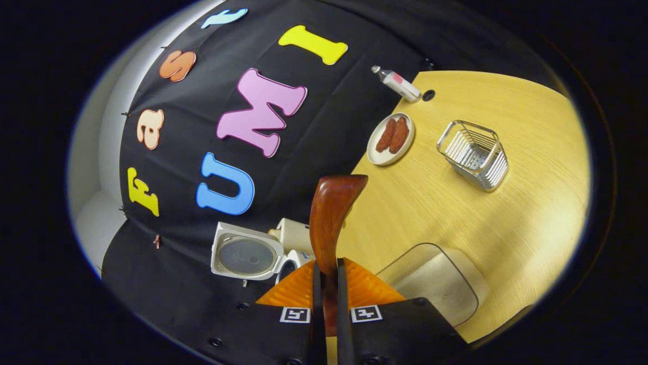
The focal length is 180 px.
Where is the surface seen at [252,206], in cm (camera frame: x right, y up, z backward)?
(-36.2, -13.4, -83.0)

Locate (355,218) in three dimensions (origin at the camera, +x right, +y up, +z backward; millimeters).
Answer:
(107, -138, -576)

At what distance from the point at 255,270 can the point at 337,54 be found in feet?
3.449

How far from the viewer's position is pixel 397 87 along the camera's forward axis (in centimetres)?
44.5

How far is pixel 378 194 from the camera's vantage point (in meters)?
0.521

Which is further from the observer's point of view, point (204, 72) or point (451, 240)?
point (204, 72)

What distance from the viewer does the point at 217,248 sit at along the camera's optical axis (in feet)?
1.453

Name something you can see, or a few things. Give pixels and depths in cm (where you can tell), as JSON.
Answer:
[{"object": "wooden table", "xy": [524, 211]}, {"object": "clear rice container", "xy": [437, 280]}, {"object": "cooker", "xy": [248, 255], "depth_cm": 50.8}, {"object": "wooden spoon", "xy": [332, 214], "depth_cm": 10.1}, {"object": "small bottle", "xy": [396, 83], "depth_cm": 43.2}, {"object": "wire chopstick holder", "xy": [474, 155]}]

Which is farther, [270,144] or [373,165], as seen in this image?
[270,144]

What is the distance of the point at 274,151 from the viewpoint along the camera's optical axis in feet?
2.433

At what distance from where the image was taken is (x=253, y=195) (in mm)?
808

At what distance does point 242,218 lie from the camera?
83.4cm

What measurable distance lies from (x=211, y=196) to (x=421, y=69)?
1.307 meters

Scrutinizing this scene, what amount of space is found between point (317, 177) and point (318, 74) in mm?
533

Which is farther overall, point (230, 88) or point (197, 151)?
point (197, 151)

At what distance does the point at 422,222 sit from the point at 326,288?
1.025 ft

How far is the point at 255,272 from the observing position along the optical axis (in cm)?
54.1

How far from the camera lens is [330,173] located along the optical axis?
0.823 meters
